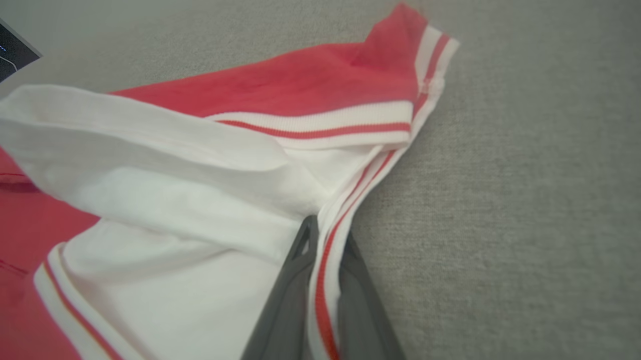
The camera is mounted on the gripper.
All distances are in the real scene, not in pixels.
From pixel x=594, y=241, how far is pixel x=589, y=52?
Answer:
88 mm
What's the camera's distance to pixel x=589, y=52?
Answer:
98 mm
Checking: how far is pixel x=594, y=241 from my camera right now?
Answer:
69 mm
